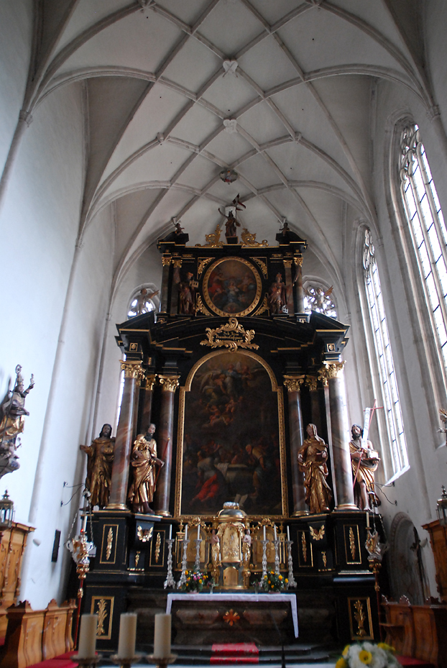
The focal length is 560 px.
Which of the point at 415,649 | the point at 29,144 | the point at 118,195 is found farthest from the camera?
the point at 118,195

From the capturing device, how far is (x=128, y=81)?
1395cm

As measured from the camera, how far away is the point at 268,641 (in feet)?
33.6

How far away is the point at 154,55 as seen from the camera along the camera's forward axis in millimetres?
13117

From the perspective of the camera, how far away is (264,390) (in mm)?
14391

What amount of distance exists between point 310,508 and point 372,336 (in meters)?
5.69

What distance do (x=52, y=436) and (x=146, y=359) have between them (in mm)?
3347

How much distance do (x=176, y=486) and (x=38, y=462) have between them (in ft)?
11.1

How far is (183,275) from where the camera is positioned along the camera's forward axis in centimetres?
1587

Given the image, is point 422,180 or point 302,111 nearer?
point 422,180

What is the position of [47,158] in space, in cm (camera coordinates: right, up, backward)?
(-372, 370, -1184)

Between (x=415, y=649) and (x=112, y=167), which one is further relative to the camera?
(x=112, y=167)

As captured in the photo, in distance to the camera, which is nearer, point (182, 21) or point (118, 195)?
point (182, 21)

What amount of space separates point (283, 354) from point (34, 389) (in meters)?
6.29

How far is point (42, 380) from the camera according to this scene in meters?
11.6

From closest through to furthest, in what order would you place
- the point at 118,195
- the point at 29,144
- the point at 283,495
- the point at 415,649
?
the point at 415,649 → the point at 29,144 → the point at 283,495 → the point at 118,195

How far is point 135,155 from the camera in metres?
15.1

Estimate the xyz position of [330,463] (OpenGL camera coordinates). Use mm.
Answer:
(2558, -3080, -13352)

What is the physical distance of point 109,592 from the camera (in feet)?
36.6

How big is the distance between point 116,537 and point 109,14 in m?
11.0

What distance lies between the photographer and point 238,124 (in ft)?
51.4

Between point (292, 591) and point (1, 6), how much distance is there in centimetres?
1216

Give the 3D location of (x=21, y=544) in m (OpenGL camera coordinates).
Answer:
(-3.69, -3.84, -10.23)
